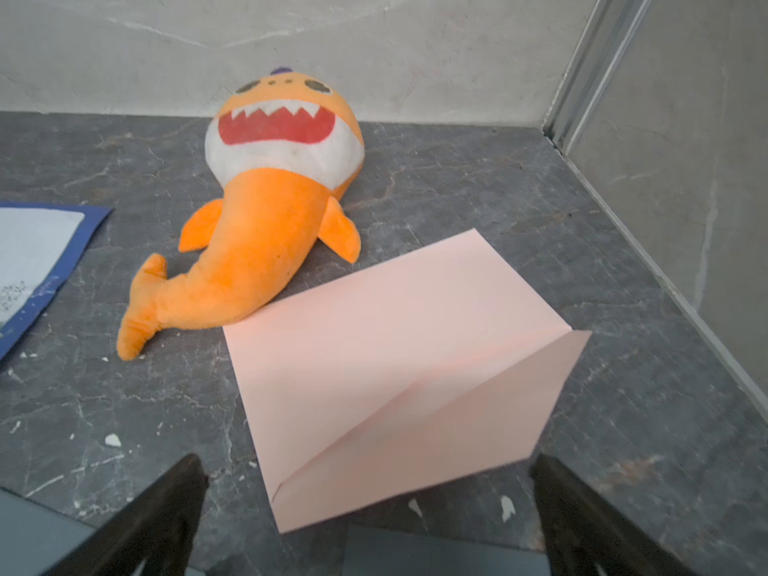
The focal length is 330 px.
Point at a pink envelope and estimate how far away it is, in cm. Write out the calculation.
Position in the image: (404, 370)
Edges: (248, 420), (566, 323)
Size in pixels = sqrt((566 - 248)^2 + (420 - 323)^2) = 332 px
Actual size: about 22.1 cm
Distance = focal length * actual size / size in pixels = 330 * 22.1 / 332 = 22.0 cm
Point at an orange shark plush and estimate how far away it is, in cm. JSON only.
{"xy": [285, 151], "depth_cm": 21.0}
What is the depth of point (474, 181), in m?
0.349
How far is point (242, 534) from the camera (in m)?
0.155
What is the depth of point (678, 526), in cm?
17.2
